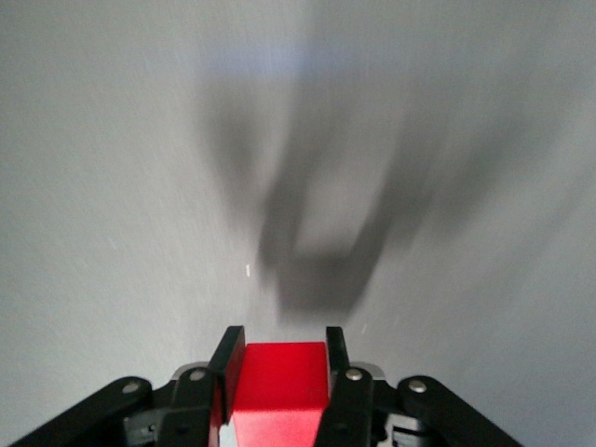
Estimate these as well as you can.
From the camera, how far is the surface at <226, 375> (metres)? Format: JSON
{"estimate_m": 0.123}
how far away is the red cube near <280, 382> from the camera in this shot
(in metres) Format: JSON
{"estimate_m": 0.133}
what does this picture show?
A black two-fingered gripper with a red block between its fingers, against a plain grey surface with soft shadows on it.
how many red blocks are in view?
There is one red block.
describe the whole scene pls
A black gripper at the bottom edge has a bright red block between its two fingers. Behind it is a plain grey surface with a blurry, forked shadow and a faint bluish streak of light near the top. Nothing else is on the surface apart from a few tiny pale specks.
